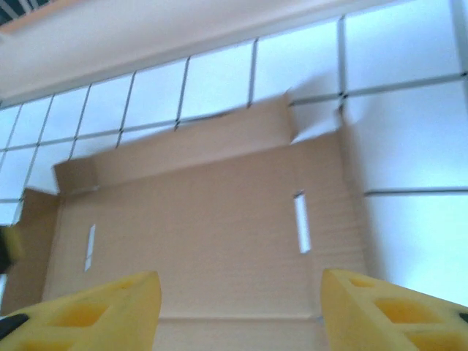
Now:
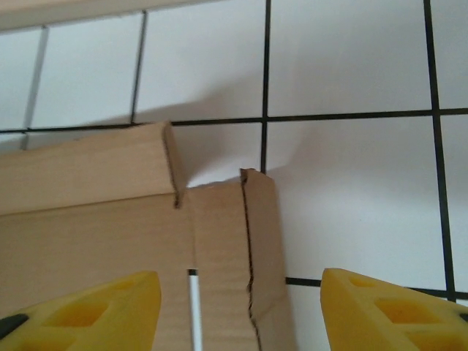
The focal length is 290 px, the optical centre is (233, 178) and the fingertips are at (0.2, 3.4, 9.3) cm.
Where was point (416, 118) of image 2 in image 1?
[450, 83]
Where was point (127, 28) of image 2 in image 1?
[243, 51]
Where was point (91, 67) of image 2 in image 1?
[219, 78]
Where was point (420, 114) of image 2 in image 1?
[453, 80]
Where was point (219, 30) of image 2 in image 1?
[309, 44]
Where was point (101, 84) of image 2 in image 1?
[226, 87]
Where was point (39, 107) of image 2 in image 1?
[184, 106]
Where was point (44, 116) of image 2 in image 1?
[188, 111]
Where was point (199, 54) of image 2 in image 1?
[296, 60]
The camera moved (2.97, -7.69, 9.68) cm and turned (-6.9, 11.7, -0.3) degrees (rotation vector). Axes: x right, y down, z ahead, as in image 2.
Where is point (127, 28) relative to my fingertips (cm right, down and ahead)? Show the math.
Match in image 1: (243, 51)
Lens distortion: small
With the camera's turn undone = (243, 51) rotated by (6.9, -11.7, 0.3) degrees = (183, 4)
Disparity in x = 183 - 127 = 56 px
Pixels from centre = 183 - 233 = -50 px
Depth = (focal length * move right - pixels from centre * move ahead) / disparity = (290 * 2.97 - (-50) * 9.68) / 56 = (861.3 - (-484)) / 56 = 1345.3 / 56 = 24.0 cm
Right of the camera ~ -8.9 cm
Down from the camera ~ -12.7 cm
Offset = (right, down, depth) - fingertips = (-8.9, -12.7, 24.0) - (0.2, 3.4, 9.3) = (-9.1, -16.1, 14.7) cm
Between the fingers? no
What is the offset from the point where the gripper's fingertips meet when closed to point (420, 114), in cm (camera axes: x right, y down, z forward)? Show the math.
Match in image 1: (453, 80)
Lens distortion: small
With the camera's turn undone = (453, 80) rotated by (6.9, -11.7, 0.3) degrees = (379, 55)
Disparity in y = 55 - 114 = -59 px
Pixels from centre = 55 - 178 = -123 px
Depth = (focal length * move down - pixels from centre * move ahead) / disparity = (290 * (-7.69) - (-123) * 9.68) / (-59) = (-2230.1 - (-1190.64)) / (-59) = -1039.46 / (-59) = 17.6 cm
Right of the camera ~ 11.5 cm
Down from the camera ~ -3.9 cm
Offset = (right, down, depth) - fingertips = (11.5, -3.9, 17.6) - (0.2, 3.4, 9.3) = (11.3, -7.3, 8.3) cm
Between the fingers? no
